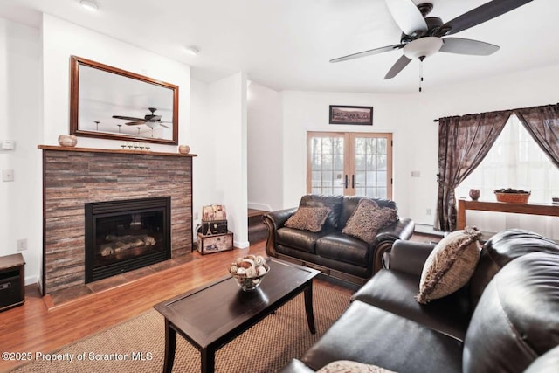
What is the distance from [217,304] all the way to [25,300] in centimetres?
224

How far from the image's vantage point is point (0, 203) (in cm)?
248

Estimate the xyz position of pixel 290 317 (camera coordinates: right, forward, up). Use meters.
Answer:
(0.09, 2.08, -1.11)

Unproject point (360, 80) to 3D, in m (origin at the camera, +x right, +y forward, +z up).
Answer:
(1.42, 4.31, 1.86)

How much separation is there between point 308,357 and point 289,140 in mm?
4226

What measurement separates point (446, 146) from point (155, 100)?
16.2 ft

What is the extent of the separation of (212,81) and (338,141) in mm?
2668

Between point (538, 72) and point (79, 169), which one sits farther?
point (538, 72)

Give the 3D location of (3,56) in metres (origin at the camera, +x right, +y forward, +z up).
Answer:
(-2.80, 2.49, 1.32)

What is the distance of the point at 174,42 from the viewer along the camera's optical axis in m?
3.02

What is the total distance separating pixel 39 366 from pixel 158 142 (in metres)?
2.49

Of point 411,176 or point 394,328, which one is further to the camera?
point 411,176

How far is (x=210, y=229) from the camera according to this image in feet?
12.3

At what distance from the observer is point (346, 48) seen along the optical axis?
3156 mm

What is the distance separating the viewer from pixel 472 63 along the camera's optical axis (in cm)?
360

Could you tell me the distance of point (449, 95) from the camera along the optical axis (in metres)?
4.59

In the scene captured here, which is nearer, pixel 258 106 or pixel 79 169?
pixel 79 169

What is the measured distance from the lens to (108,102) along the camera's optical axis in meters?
2.90

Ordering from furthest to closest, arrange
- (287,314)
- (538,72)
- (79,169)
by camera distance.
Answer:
(538,72), (79,169), (287,314)

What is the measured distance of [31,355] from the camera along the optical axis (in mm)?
1653

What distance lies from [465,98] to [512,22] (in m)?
2.08

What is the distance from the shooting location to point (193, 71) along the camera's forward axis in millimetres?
3875

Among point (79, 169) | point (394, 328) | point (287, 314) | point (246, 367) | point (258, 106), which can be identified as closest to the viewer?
point (394, 328)
